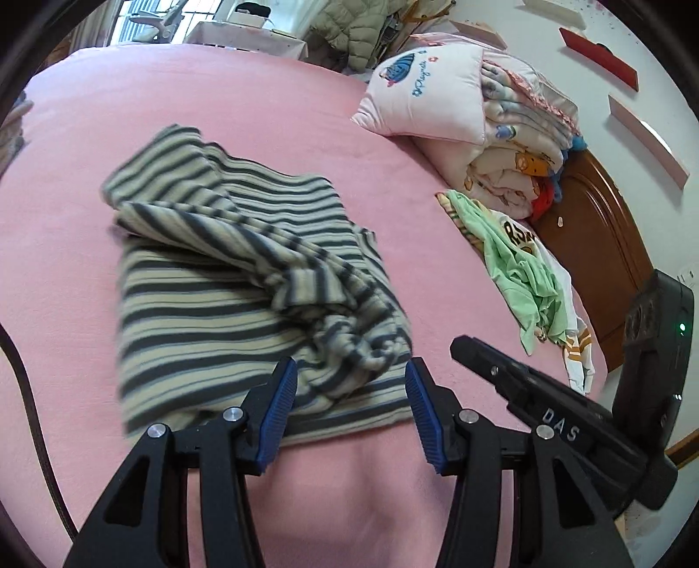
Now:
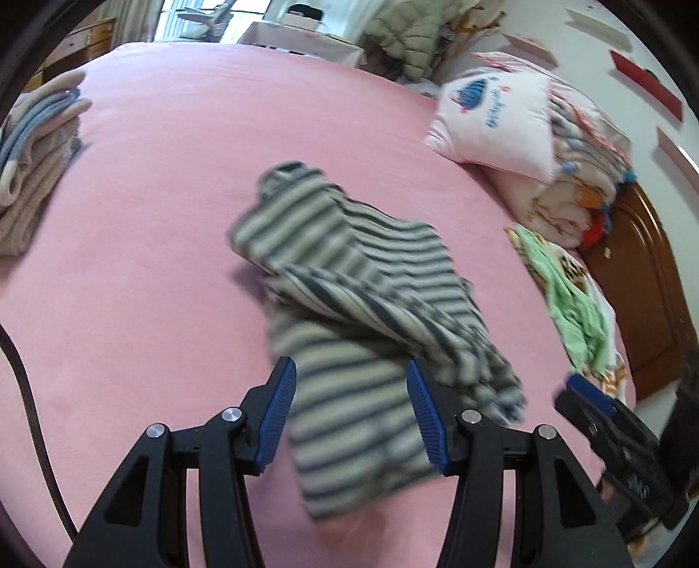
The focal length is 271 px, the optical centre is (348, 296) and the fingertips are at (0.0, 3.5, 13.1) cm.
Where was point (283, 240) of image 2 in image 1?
[141, 186]
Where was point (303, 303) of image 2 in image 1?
[135, 230]
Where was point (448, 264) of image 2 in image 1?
[340, 211]
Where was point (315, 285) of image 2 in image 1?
[143, 208]
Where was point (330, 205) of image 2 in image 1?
[194, 154]
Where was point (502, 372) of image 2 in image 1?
[368, 298]
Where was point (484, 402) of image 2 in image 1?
[331, 331]
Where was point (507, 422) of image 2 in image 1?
[374, 359]
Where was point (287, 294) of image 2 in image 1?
[124, 223]
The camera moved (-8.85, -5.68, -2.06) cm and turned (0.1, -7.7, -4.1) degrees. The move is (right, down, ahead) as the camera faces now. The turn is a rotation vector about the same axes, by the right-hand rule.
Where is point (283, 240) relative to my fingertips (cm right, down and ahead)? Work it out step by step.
Same point in image 1: (141, 186)
Lens distortion: too large to triangulate
Depth ≈ 19.9 cm
Right of the camera ≈ -5.0 cm
Down from the camera ≈ -4.3 cm
From the fingertips = (right, down, depth) - fingertips = (-5.0, -4.3, 19.9) - (0.0, 3.5, 13.1) = (-5.0, -7.8, 6.8) cm
Is that point where the fingertips would close? no
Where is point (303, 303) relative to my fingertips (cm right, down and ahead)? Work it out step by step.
Same point in image 1: (135, 230)
Lens distortion: too large to triangulate
Depth ≈ 17.2 cm
Right of the camera = (x - centre x) · depth / focal length = (303 - 348) · 17.2 / 271 = -2.9 cm
Down from the camera = (y - centre y) · depth / focal length = (303 - 296) · 17.2 / 271 = 0.4 cm
From the fingertips = (right, down, depth) - fingertips = (-2.9, 0.4, 17.2) - (0.0, 3.5, 13.1) = (-2.9, -3.1, 4.1) cm
Is that point where the fingertips would close? no
